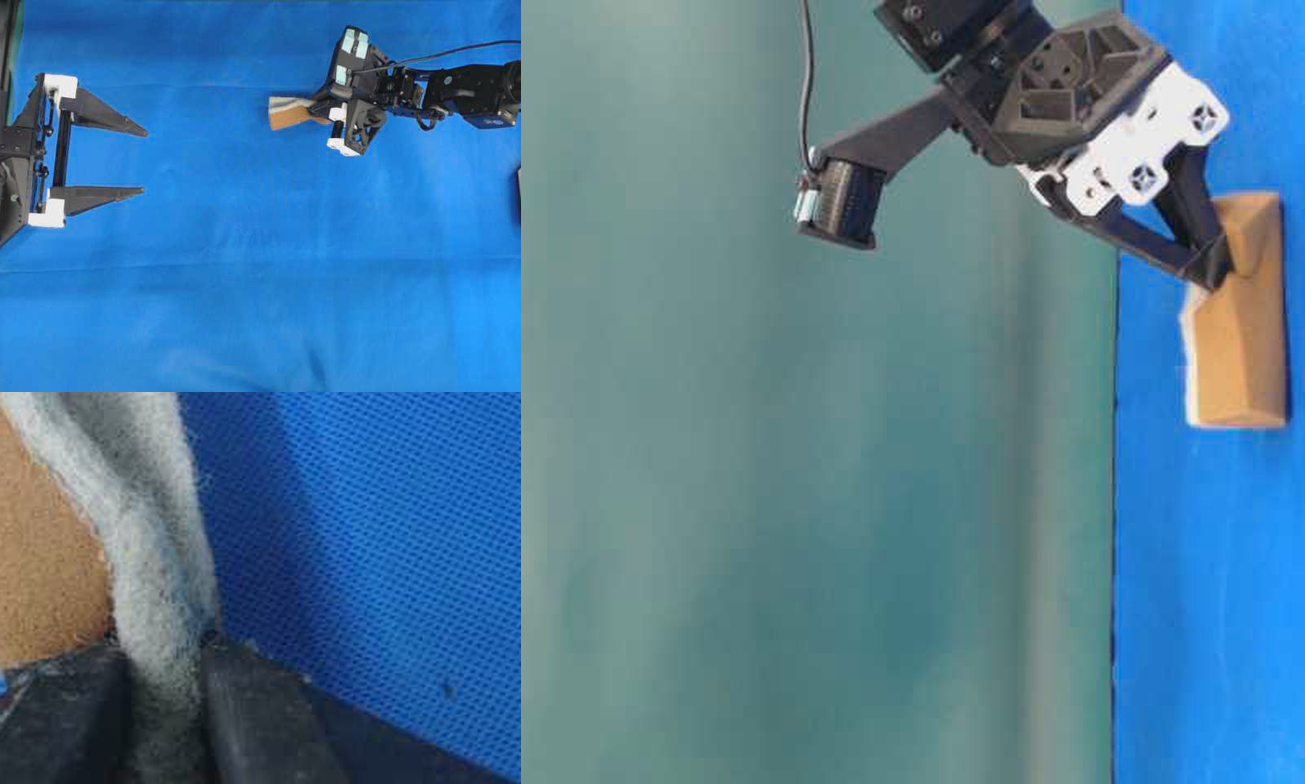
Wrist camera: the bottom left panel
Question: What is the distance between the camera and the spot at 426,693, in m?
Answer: roughly 0.20m

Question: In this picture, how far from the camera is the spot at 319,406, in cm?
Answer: roughly 21cm

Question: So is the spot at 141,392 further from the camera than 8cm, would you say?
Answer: yes

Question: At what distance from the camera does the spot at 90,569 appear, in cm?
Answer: roughly 16cm

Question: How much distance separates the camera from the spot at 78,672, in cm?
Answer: roughly 13cm

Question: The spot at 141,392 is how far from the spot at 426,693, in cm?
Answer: roughly 7cm

